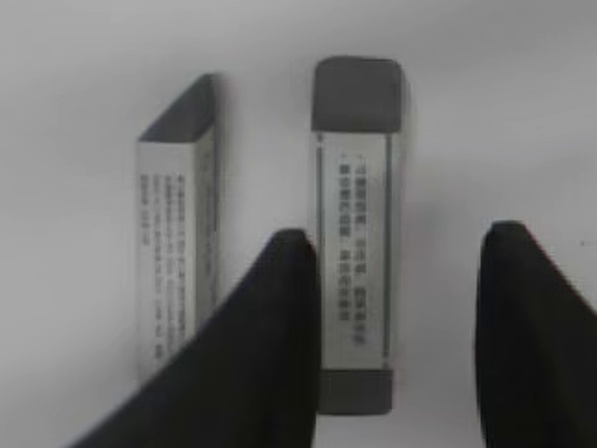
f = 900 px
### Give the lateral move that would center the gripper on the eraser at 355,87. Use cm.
0.7 cm left

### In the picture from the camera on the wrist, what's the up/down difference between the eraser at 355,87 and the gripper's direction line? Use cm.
1.1 cm up

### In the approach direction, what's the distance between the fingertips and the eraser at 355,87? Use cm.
~4.5 cm

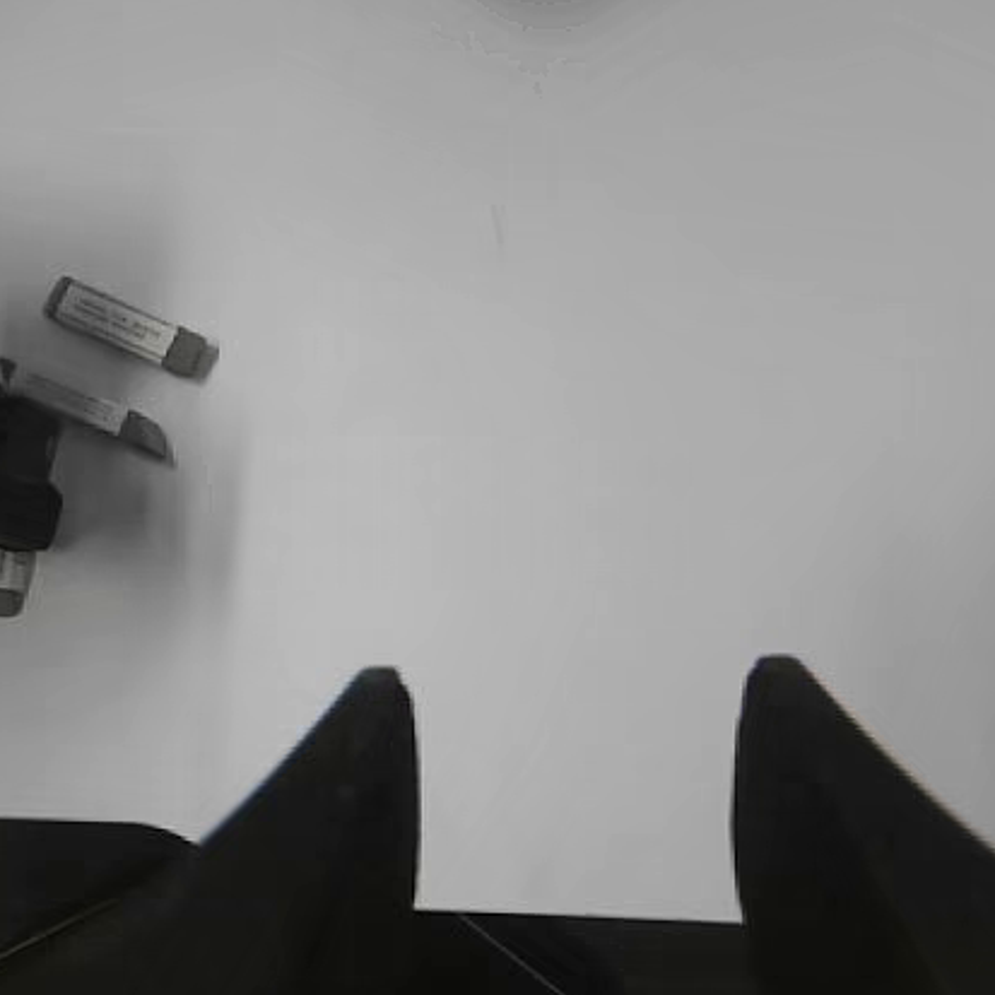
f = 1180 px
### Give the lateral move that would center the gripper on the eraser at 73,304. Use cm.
17.4 cm left

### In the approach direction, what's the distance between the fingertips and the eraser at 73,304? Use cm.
~32.2 cm

